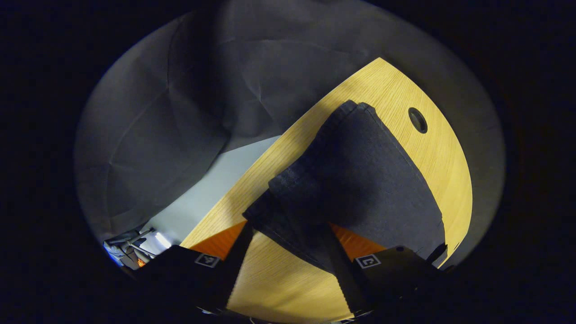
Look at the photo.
Q: How far from the camera would you say point (237,227) is, in mm? Answer in JSON.
A: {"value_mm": 123}
Q: Point (350,254) is how far from the camera, in mm? Answer in JSON.
A: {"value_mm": 72}
Q: Quick one: depth of point (301,63), in mm? Answer in JSON.
A: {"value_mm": 231}
Q: is the camera less than 50 mm away from point (207,253)
Answer in JSON.
A: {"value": false}
Q: camera to point (223,241) distance pls
In mm, please. Answer in JSON.
A: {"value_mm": 90}
